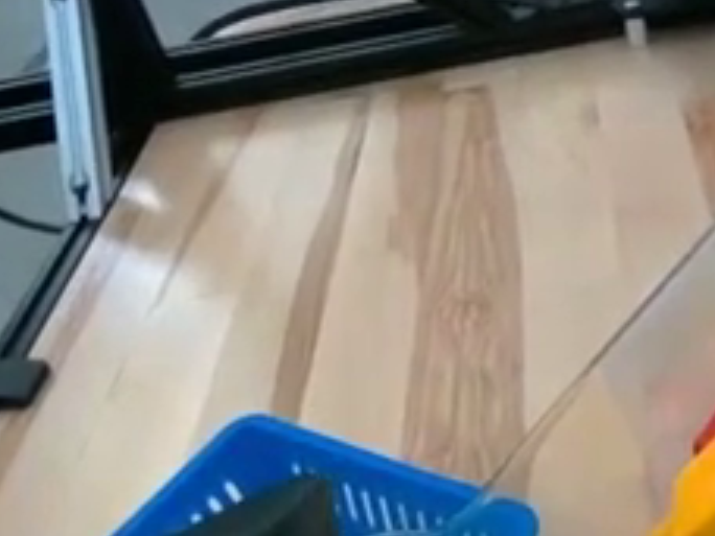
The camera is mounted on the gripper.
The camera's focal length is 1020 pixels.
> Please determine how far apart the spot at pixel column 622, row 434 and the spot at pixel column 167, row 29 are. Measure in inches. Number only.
23.8
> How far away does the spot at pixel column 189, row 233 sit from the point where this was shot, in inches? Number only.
22.5
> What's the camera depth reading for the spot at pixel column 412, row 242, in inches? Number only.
19.6
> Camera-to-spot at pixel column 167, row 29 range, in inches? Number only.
33.6
